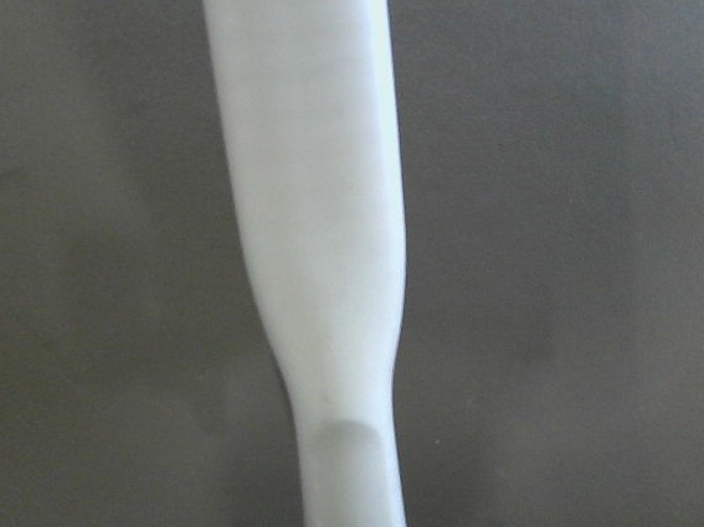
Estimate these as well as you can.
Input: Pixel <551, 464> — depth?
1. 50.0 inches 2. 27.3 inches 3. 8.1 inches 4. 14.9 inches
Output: 3. 8.1 inches
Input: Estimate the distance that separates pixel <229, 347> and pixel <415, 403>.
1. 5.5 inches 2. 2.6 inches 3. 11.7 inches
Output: 2. 2.6 inches
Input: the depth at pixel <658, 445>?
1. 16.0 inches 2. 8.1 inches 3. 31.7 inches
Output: 2. 8.1 inches
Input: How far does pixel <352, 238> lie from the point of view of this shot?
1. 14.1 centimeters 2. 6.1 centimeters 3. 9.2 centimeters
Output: 1. 14.1 centimeters
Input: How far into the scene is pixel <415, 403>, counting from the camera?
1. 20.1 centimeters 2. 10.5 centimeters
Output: 1. 20.1 centimeters
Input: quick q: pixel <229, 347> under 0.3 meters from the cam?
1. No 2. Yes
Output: 2. Yes
